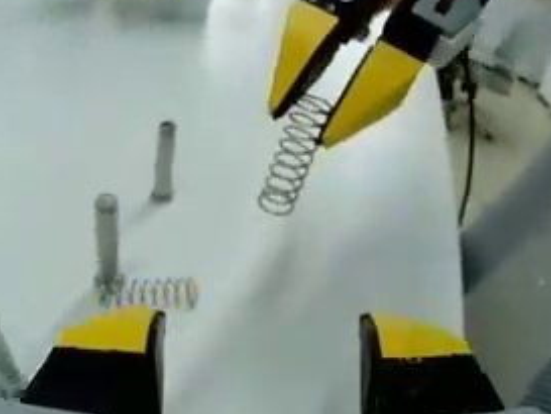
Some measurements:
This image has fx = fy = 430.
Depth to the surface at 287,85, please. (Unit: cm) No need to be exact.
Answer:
15 cm.
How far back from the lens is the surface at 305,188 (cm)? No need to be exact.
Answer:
34 cm.
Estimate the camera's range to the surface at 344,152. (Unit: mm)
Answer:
413 mm.
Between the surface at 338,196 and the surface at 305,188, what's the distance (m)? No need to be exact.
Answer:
0.03 m.
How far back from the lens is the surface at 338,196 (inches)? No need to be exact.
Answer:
14 in.
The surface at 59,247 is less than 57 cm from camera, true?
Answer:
Yes.
